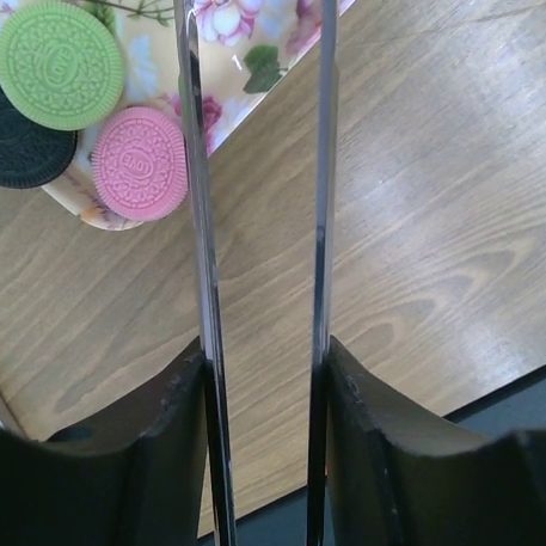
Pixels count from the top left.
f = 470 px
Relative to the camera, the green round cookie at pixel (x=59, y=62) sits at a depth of 16.9 centimetres.
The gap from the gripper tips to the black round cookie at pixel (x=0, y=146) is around 12.7 centimetres.
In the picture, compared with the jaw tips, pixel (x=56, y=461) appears lower.
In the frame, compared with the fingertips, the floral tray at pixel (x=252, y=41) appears higher.
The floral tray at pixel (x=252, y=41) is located 11.6 centimetres from the end effector's fingertips.
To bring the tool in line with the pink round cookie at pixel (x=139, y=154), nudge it left.
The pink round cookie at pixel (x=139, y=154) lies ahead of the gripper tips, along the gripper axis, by 7.8 centimetres.
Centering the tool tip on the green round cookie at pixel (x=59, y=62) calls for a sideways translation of 7.6 centimetres left.
